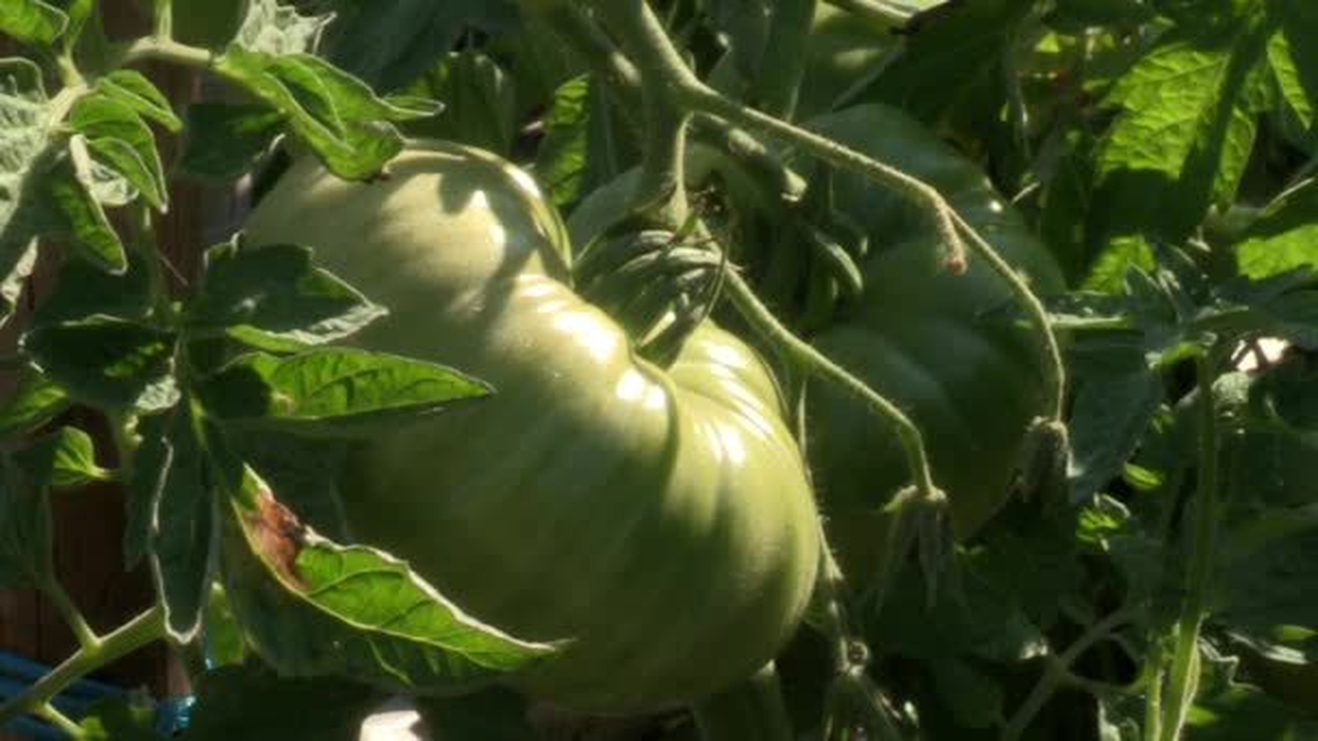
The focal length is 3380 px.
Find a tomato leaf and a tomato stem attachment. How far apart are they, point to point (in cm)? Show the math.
Tomato leaf: pixel (352, 609), depth: about 49.3 cm
Tomato stem attachment: pixel (833, 375), depth: about 57.6 cm
Offset in the image plane: about 8.2 cm
Depth offset = 57.6 - 49.3 = 8.3 cm
Total distance = sqrt(offset in the image plane^2 + depth offset^2) = sqrt(8.2^2 + 8.3^2) = 11.7 cm
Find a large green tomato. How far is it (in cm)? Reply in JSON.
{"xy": [560, 443], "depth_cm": 52.6}
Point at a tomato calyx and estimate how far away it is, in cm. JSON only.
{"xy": [653, 284], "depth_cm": 56.5}
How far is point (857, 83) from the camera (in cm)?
69.9
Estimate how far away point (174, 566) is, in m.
0.481
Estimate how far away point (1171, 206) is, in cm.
65.4
